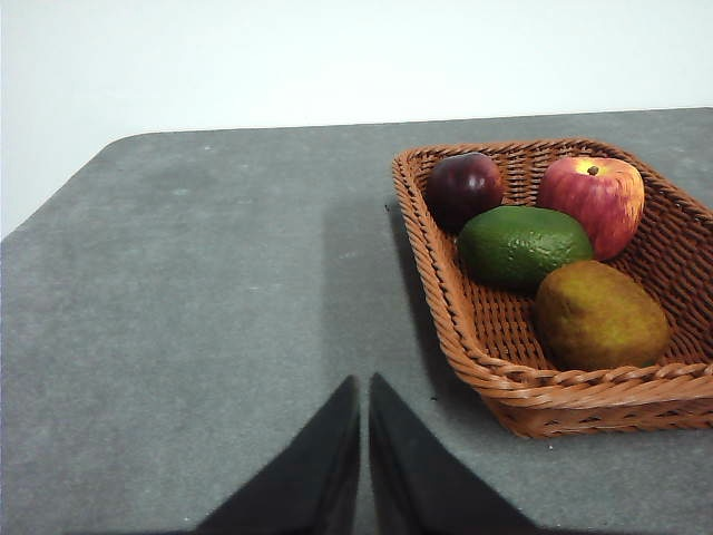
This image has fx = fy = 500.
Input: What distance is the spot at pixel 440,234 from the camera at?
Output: Around 39.9 cm.
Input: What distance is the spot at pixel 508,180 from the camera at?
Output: Around 44.1 cm.
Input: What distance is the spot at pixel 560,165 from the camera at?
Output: Around 35.5 cm.
